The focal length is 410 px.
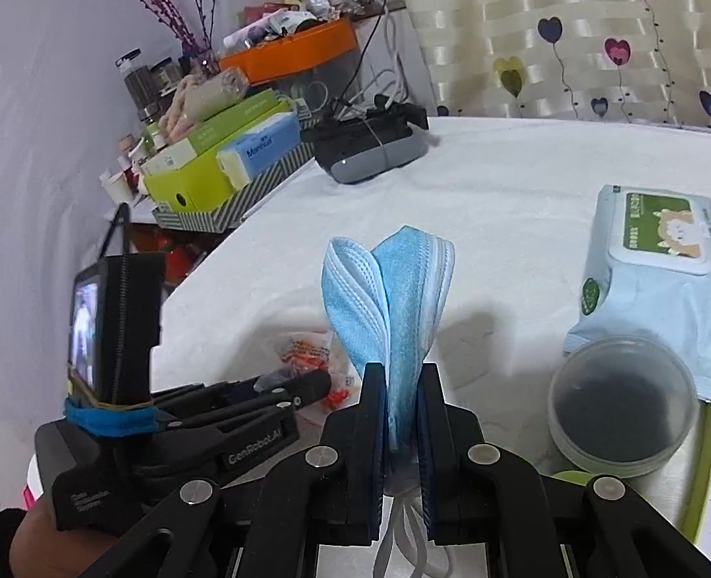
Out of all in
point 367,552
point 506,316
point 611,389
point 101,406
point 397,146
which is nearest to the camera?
point 101,406

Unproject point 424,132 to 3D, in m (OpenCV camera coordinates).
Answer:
(0.096, -0.224, 0.546)

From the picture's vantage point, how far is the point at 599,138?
40.4 cm

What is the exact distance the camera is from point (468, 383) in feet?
0.796

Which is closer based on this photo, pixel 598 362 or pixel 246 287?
pixel 598 362

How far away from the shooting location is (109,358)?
131 millimetres

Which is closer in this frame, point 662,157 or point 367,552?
point 367,552

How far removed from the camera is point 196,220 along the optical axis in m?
0.583

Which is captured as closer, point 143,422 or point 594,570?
point 594,570

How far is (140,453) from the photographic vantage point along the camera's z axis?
13.5cm

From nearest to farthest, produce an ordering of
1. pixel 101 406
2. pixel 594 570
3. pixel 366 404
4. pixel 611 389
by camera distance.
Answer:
1. pixel 594 570
2. pixel 366 404
3. pixel 101 406
4. pixel 611 389

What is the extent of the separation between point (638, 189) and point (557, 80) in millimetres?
438

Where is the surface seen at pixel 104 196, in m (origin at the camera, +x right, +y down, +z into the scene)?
(-0.727, -0.254, 0.982)

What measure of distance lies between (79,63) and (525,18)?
3.589ft

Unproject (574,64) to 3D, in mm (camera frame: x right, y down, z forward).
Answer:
(349, -367, 517)

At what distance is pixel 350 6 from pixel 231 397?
82.6 cm

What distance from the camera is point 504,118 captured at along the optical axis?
52.0 cm

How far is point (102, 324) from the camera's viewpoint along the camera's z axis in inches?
5.17

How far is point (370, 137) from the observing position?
1.589 ft

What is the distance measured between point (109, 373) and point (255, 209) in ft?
1.622

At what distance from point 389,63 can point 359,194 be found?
480mm

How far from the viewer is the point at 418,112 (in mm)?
476

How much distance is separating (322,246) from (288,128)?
30.4 centimetres
